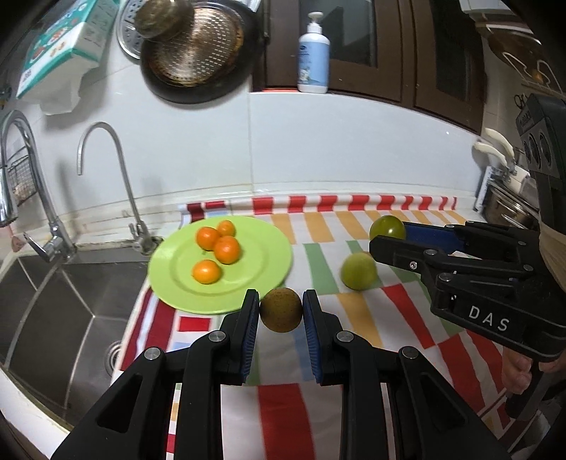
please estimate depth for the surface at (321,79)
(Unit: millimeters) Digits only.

328

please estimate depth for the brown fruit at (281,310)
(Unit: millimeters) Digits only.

114

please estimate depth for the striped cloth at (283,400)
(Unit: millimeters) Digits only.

163

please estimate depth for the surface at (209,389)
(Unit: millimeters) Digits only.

50

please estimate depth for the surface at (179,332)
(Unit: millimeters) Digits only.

220

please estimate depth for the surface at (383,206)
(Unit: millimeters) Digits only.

467

